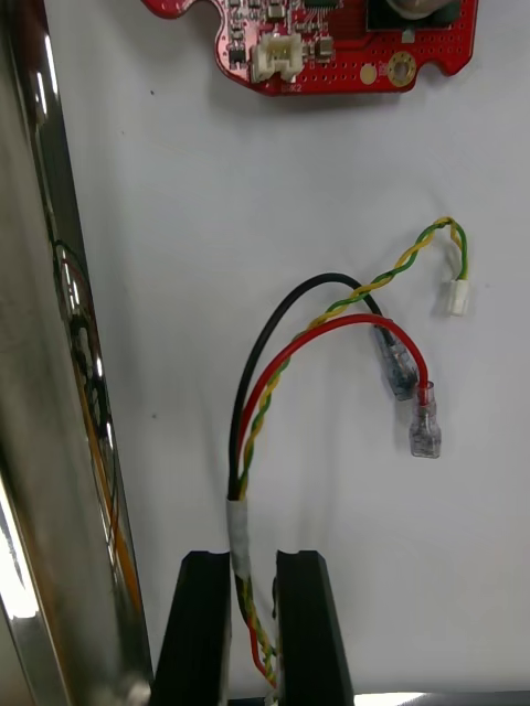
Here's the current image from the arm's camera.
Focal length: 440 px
- depth order the point at [385, 554] vs the point at [201, 296] - farther: the point at [385, 554]
- distance from camera to the point at [356, 660]: 0.161 metres
- spatial distance the point at [385, 554] to the point at [201, 296]: 0.102 metres
- the point at [262, 678] depth: 0.163 metres
